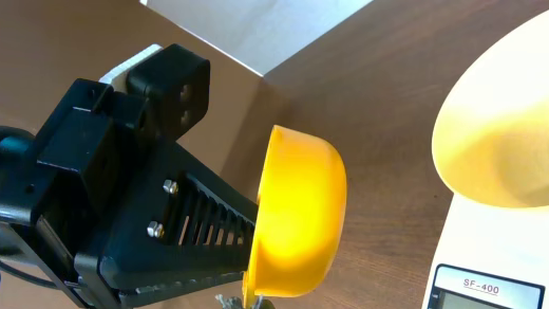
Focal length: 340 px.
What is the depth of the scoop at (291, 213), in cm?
11.1
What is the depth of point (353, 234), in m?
0.379
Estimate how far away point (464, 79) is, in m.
0.220
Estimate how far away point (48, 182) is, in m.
0.104
